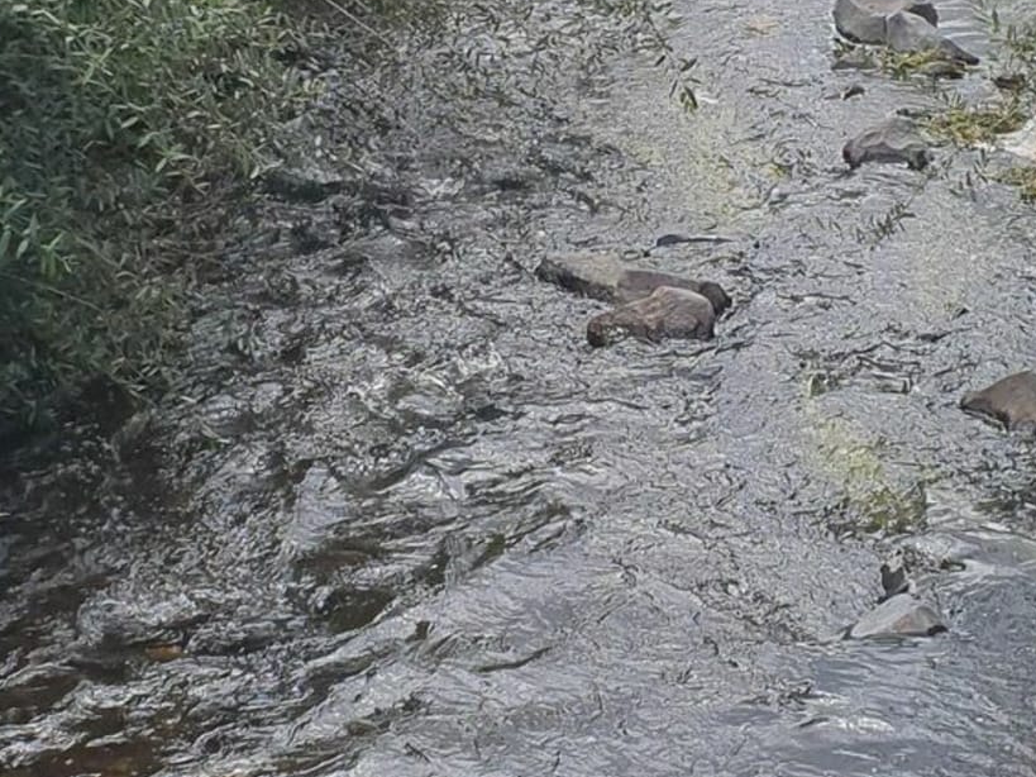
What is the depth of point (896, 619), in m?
7.80
